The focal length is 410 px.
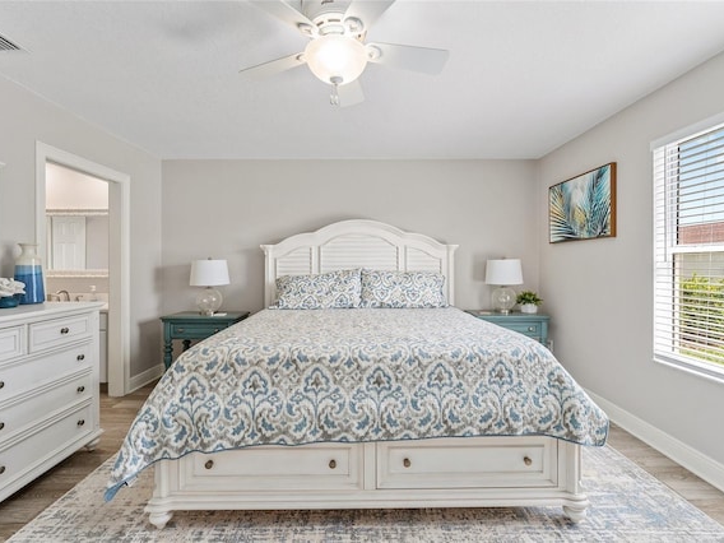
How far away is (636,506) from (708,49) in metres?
2.45

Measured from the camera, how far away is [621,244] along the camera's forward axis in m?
3.11

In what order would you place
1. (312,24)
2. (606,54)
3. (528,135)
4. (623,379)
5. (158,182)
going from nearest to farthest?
(312,24) → (606,54) → (623,379) → (528,135) → (158,182)

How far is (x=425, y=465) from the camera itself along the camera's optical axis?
6.34 feet

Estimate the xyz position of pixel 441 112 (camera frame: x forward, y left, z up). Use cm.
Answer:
(312, -61, 122)

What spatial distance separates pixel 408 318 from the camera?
3.02 metres

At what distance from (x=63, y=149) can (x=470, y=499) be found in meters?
3.56

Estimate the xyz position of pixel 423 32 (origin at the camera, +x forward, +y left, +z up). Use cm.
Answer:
(205, -31, 121)

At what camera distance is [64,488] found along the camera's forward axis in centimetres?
224

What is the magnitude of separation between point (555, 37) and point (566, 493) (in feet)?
7.43

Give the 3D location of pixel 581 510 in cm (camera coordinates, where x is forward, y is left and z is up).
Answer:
(189, -102, -111)

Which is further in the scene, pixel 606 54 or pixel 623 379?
pixel 623 379

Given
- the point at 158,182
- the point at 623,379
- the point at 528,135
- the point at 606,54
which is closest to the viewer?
the point at 606,54

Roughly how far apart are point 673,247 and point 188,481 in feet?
10.4

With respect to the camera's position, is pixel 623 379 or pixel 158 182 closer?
pixel 623 379

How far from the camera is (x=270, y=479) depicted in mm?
1905

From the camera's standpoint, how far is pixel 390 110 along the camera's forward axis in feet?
10.1

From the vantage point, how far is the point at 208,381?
189 centimetres

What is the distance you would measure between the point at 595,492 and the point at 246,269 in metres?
3.61

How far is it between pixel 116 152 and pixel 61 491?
278 centimetres

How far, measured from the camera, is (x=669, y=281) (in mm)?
2687

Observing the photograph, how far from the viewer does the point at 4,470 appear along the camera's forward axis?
6.55 ft

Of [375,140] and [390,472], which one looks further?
[375,140]
